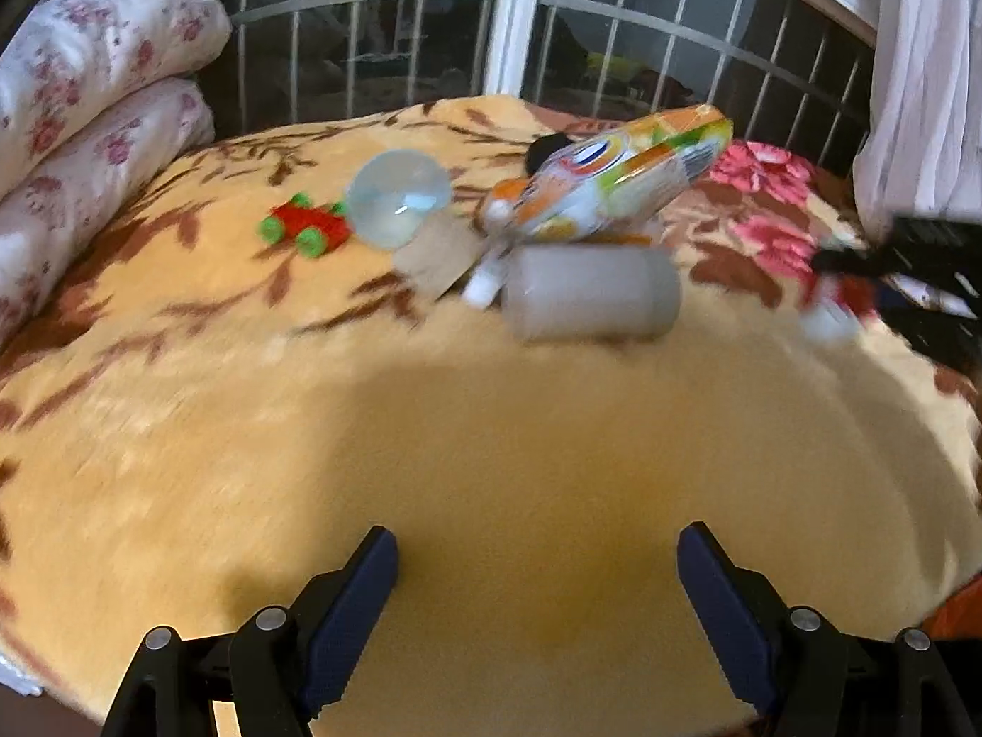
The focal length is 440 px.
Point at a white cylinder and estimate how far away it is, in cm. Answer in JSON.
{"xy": [563, 291], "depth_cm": 18.3}
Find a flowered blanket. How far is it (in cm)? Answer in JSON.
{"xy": [212, 406], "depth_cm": 13.3}
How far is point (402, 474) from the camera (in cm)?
13.2
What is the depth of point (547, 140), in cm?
33.6
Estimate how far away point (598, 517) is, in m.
0.13
